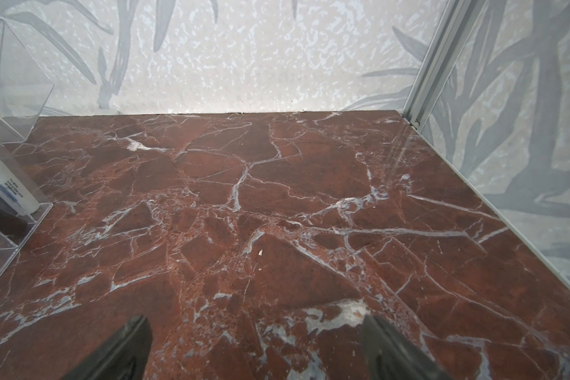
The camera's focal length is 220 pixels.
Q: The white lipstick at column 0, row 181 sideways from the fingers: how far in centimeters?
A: 24 cm to the left.
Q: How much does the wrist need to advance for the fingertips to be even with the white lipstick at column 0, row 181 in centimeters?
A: Roughly 13 cm.
